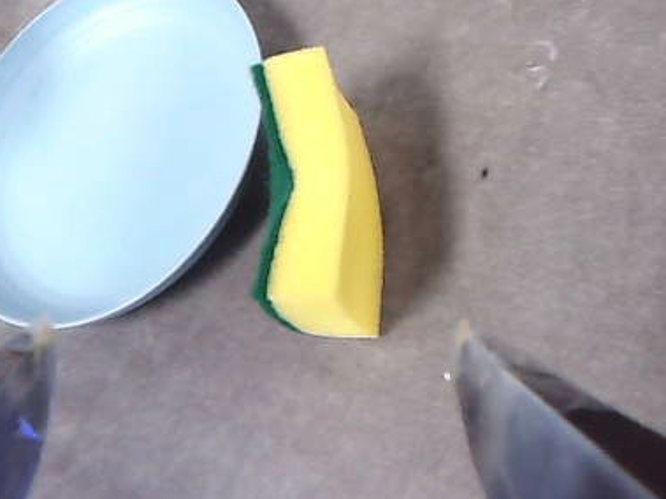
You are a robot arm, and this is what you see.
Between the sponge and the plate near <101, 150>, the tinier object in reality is the sponge.
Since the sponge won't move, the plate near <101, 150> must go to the right in the image to meet it.
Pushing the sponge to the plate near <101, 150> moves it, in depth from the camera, farther
